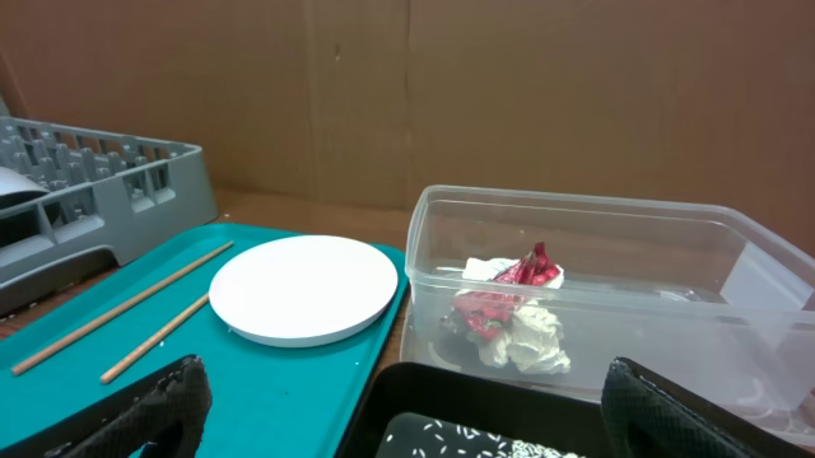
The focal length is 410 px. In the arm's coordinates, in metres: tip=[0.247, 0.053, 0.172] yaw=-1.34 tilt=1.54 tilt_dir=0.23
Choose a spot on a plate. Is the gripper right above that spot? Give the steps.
Plate: pixel (303, 288)
Where the gripper would land: below the picture
Offset right in the picture: about -0.102 m
Offset up in the picture: about 0.291 m
Picture right, in the arm's axes = (cos(yaw), sin(yaw)) = (cos(-1.34), sin(-1.34)) = (0.229, -0.973)
Picture up, in the arm's axes = (-sin(yaw), cos(yaw)) = (0.973, 0.229)
Move = offset right * picture right + offset up * picture up = -0.102 * (0.229, -0.973) + 0.291 * (0.973, 0.229) = (0.260, 0.166) m
Target = tip + move = (0.247, 0.053) + (0.260, 0.166) = (0.507, 0.219) m
Distance to move = sqrt(0.260^2 + 0.166^2) = 0.308 m
Lined up (within 0.02 m)? 0.308 >= 0.02, so no
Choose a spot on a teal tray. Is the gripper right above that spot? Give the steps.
Teal tray: pixel (287, 389)
Where the gripper would land: below the picture
Offset right in the picture: about -0.085 m
Offset up in the picture: about 0.161 m
Picture right, in the arm's axes = (cos(yaw), sin(yaw)) = (cos(-1.34), sin(-1.34)) = (0.229, -0.973)
Picture up, in the arm's axes = (-sin(yaw), cos(yaw)) = (0.973, 0.229)
Move = offset right * picture right + offset up * picture up = -0.085 * (0.229, -0.973) + 0.161 * (0.973, 0.229) = (0.137, 0.120) m
Target = tip + move = (0.247, 0.053) + (0.137, 0.120) = (0.384, 0.173) m
Distance to move = sqrt(0.137^2 + 0.120^2) = 0.182 m
Lined up (within 0.02 m)? 0.182 >= 0.02, so no
